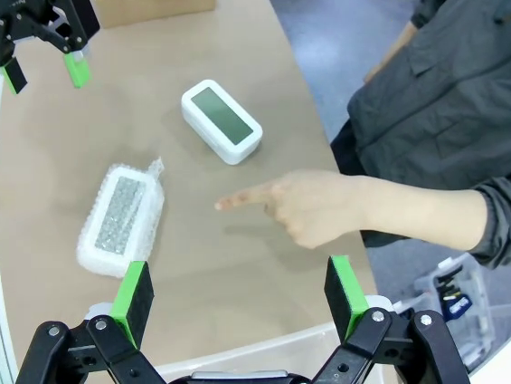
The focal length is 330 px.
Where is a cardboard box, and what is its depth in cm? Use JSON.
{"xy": [161, 3], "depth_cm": 58.7}
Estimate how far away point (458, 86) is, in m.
0.406
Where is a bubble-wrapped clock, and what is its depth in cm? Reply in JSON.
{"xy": [120, 221], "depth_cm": 42.1}
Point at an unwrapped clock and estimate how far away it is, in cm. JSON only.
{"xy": [221, 122], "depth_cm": 50.6}
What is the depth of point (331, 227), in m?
0.330
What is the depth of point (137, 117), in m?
0.545
